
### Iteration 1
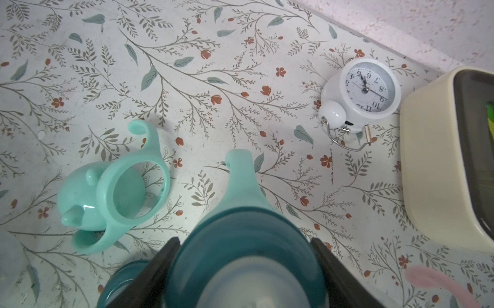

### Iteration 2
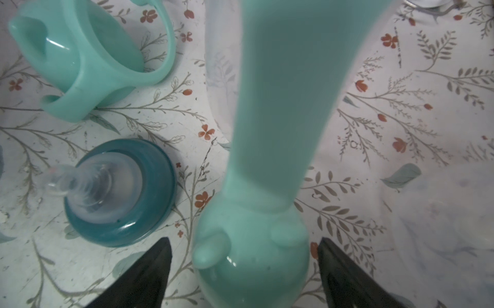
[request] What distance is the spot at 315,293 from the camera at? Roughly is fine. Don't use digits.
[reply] one hundred thirteen millimetres
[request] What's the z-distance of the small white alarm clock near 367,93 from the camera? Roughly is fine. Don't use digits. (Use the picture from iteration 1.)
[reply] two hundred twenty-nine millimetres
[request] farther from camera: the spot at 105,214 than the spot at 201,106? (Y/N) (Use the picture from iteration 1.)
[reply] N
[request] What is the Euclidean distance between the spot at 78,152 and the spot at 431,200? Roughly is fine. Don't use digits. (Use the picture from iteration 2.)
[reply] two hundred seventy millimetres
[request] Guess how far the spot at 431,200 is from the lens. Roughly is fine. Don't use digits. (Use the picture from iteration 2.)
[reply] one hundred twenty-eight millimetres
